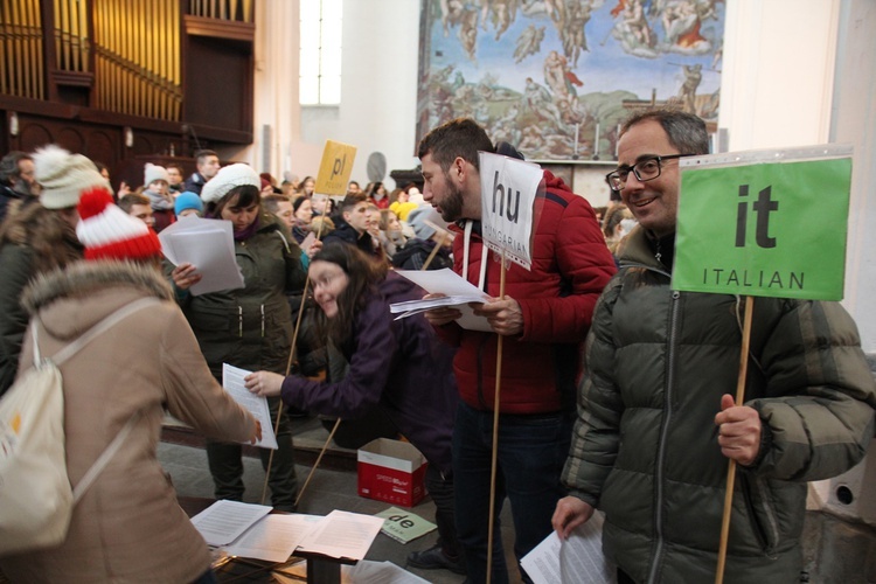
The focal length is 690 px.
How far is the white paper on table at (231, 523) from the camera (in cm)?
261.9
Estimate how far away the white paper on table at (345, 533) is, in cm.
249.6
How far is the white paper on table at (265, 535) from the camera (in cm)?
250.4
